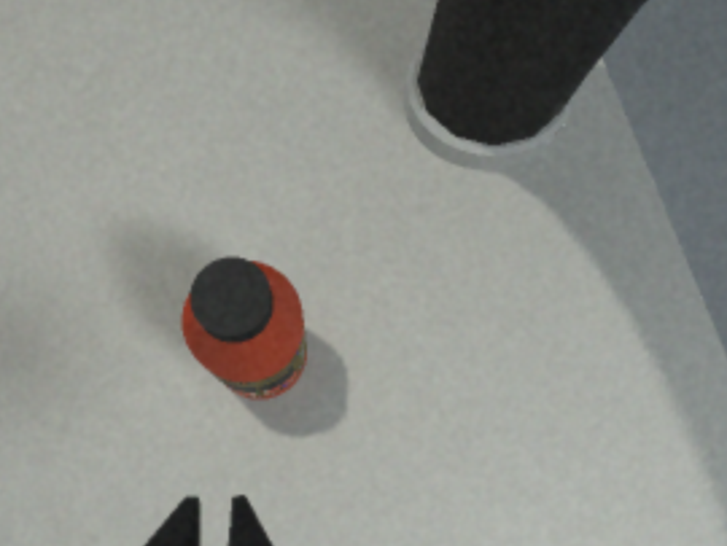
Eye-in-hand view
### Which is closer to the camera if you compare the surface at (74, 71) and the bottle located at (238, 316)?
the bottle located at (238, 316)

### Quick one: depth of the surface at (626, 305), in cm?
35 cm

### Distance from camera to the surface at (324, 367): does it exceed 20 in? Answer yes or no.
no

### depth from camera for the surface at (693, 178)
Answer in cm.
107 cm

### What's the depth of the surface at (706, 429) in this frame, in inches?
13 in

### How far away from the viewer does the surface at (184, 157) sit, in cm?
36 cm

